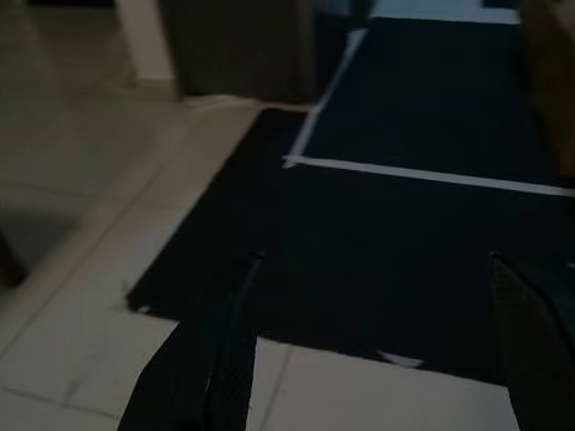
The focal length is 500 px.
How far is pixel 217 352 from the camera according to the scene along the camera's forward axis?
7.5cm

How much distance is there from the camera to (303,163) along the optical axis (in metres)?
1.332

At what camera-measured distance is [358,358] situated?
889mm

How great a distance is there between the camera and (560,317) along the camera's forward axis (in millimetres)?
78

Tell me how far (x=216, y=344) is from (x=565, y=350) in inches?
2.04

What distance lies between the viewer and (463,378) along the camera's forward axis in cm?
84.2

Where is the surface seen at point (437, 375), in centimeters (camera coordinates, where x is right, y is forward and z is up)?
(25.5, 85.0, -27.1)

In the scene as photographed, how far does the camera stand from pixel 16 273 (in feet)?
3.557

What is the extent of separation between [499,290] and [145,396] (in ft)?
0.233

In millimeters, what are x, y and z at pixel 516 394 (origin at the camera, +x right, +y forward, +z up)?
(42, 92, -33)

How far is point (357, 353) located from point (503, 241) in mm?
418

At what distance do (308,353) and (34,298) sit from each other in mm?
572

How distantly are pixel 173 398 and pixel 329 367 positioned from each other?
849 mm

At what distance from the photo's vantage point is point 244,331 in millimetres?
89

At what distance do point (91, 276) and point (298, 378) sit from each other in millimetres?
504

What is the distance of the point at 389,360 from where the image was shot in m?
0.879

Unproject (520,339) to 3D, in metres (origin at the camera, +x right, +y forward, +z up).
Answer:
(0.042, 0.089, -0.022)

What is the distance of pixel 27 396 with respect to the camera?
90.8 centimetres
